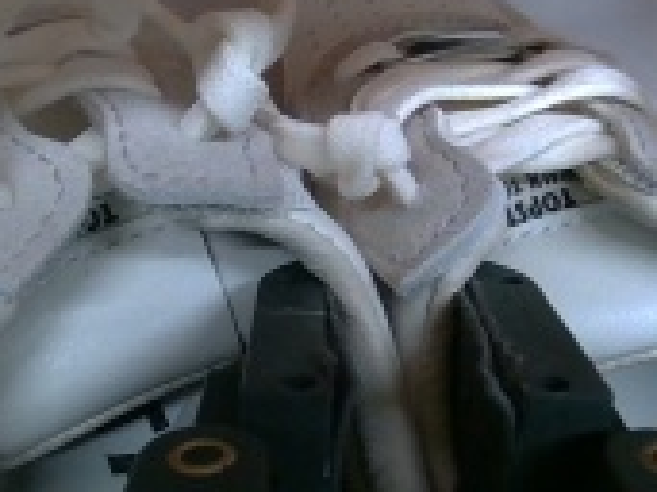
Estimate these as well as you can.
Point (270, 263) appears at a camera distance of 9.0 centimeters.
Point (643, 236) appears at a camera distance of 9.8 centimeters.
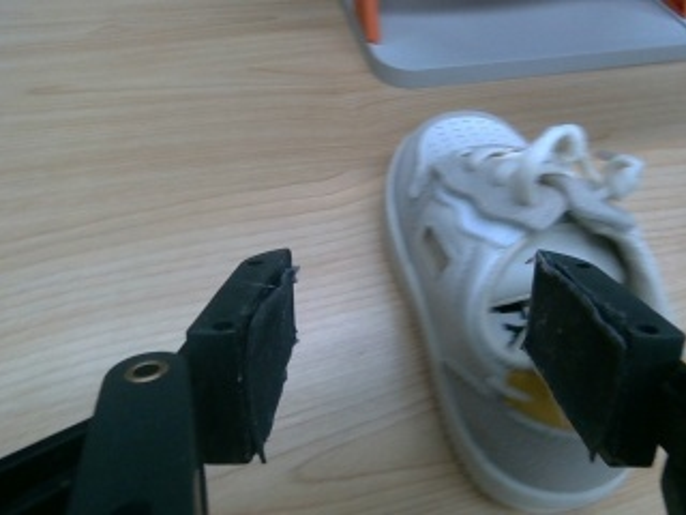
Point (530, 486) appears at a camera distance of 14.0 centimeters.
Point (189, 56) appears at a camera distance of 28.1 centimeters.
